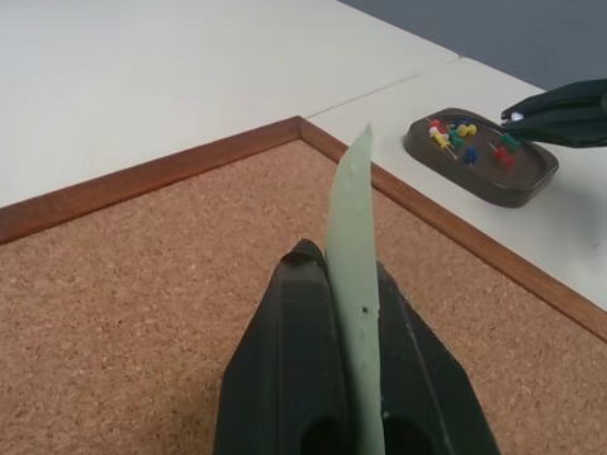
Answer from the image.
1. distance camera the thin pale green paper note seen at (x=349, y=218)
Roughly 3.2 inches
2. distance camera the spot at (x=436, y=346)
Roughly 2.7 inches
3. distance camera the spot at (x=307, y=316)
Roughly 2.7 inches
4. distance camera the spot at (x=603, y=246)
Roughly 11.7 inches
